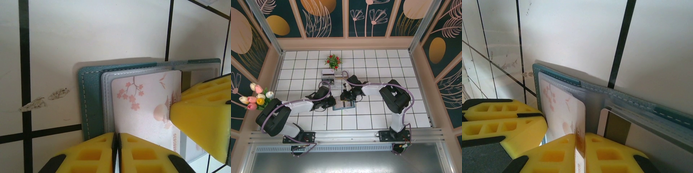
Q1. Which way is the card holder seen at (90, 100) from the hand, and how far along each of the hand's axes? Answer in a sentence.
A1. Along the gripper's own axes, the card holder seen at (90, 100) is offset from the fingertips by 1.6 cm to the left, 2.7 cm up and 0.4 cm forward.

